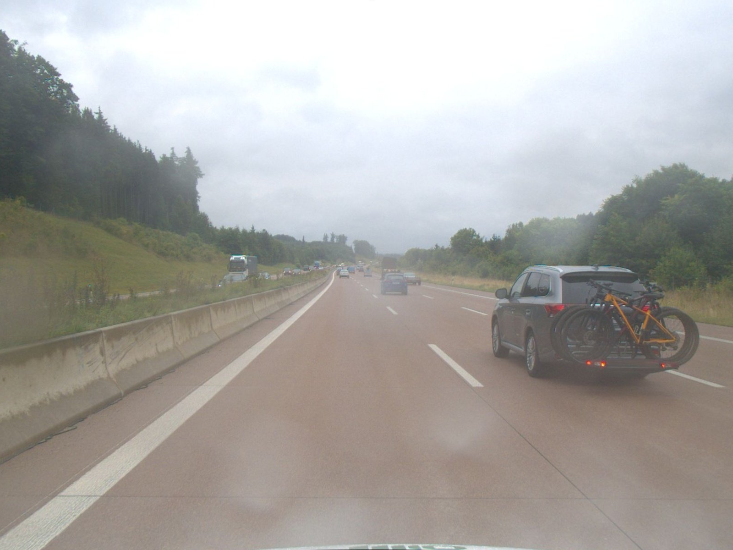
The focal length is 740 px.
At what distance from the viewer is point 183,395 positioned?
9.27m

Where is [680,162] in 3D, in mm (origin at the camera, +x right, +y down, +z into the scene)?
(32590, -11081, 76740)

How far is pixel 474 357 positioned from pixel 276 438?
289 inches

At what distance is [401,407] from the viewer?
8519 millimetres

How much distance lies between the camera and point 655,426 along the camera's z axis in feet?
25.9

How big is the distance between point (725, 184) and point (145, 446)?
76.4 meters

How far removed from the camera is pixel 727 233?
206ft

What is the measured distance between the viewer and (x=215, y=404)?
28.4ft

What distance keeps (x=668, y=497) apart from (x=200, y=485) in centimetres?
331

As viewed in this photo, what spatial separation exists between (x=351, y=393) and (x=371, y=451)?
119 inches

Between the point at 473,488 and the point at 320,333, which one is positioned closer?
the point at 473,488

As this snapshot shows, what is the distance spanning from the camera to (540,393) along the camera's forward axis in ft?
31.6

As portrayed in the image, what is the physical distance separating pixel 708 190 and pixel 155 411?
2836 inches

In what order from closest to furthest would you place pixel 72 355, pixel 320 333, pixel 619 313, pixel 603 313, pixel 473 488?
1. pixel 473 488
2. pixel 72 355
3. pixel 619 313
4. pixel 603 313
5. pixel 320 333

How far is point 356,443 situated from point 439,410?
1768 mm

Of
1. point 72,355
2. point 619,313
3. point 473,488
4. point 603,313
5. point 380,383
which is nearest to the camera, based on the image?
point 473,488

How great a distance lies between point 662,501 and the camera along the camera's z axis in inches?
199

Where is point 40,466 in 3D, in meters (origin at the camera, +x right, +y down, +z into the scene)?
(-2.57, 1.43, 5.83)

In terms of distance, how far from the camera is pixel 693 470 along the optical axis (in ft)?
19.4

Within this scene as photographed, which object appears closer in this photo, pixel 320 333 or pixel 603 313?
pixel 603 313

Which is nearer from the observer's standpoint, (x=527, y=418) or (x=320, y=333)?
(x=527, y=418)

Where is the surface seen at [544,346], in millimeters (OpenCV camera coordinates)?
(2533, 978, 10550)

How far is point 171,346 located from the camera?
1204 centimetres
